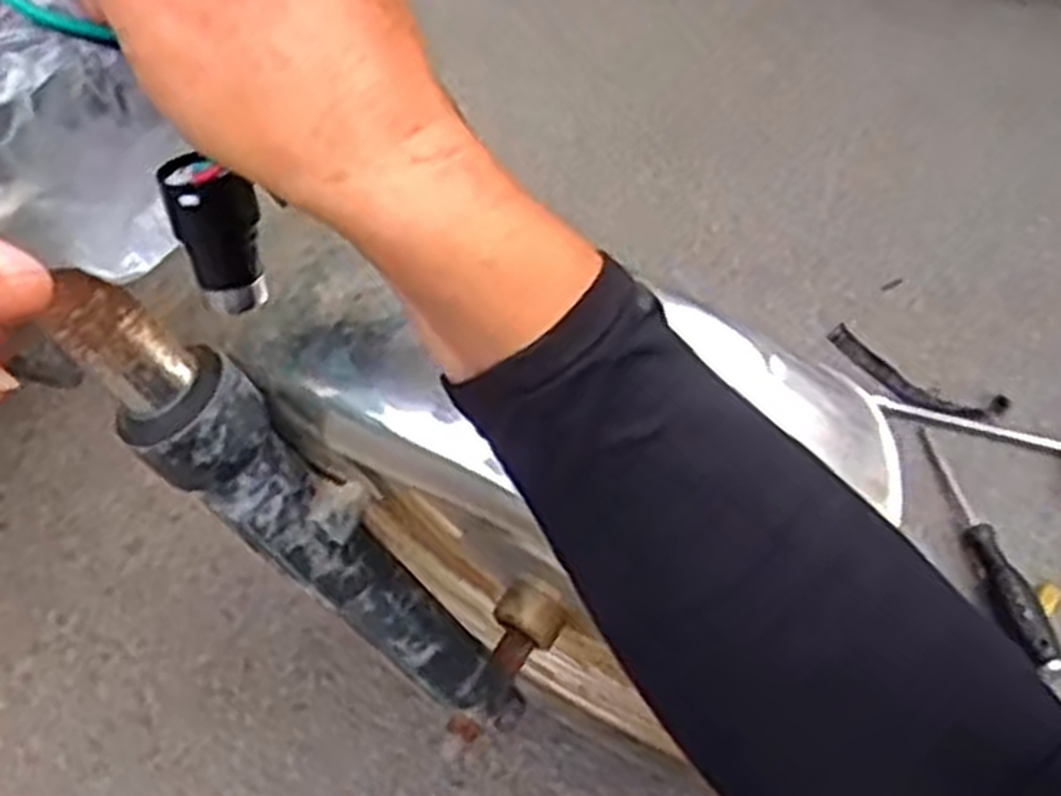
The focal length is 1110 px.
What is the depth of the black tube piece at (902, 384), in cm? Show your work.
Edges: (827, 336), (1002, 415)
Physical size: about 16.3 cm
Apparent size = sqrt((1002 - 827)^2 + (415 - 336)^2) = 192 px
Depth = focal length * physical size / apparent size = 1110 * 16.3 / 192 = 94.2 cm
